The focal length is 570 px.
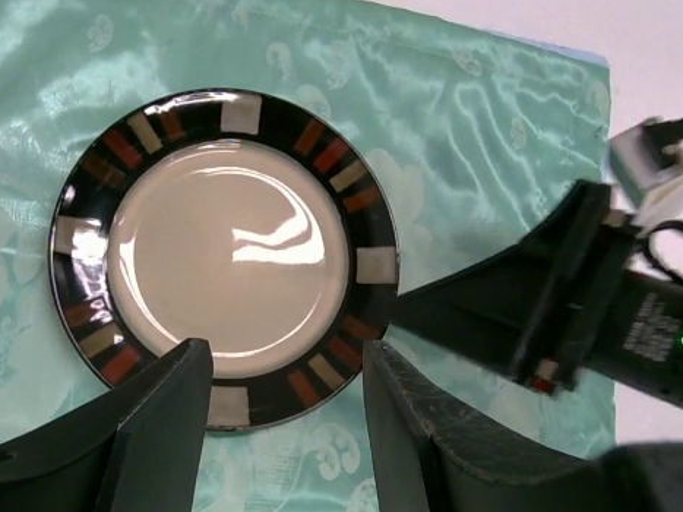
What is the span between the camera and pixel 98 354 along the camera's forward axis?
0.334 m

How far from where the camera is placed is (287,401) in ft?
1.183

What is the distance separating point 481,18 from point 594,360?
1.031 ft

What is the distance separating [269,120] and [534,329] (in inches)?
8.90

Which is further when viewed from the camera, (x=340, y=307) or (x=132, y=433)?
(x=340, y=307)

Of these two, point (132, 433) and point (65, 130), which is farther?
point (65, 130)

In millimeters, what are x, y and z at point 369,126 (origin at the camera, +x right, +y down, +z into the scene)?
(20, -95, 431)

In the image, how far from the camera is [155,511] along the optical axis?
0.311 feet

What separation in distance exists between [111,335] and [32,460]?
0.294 meters

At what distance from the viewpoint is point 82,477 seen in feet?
0.213

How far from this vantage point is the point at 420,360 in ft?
1.332

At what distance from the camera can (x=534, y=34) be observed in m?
0.496

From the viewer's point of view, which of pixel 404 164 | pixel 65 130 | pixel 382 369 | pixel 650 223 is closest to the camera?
pixel 382 369

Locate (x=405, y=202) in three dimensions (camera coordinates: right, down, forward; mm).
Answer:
(47, -39, 426)

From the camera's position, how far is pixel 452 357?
0.414m

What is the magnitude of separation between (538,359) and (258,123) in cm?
23.7

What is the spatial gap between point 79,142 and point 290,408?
0.729 ft

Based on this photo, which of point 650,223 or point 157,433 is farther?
point 650,223

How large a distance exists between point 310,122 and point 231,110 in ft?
0.179

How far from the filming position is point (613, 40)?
20.40 inches

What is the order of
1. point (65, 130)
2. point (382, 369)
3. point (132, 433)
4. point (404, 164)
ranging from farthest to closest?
1. point (404, 164)
2. point (65, 130)
3. point (382, 369)
4. point (132, 433)

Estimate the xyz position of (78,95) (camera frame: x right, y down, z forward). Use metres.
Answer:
(-0.176, -0.107, 0.376)

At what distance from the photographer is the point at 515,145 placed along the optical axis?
464 mm
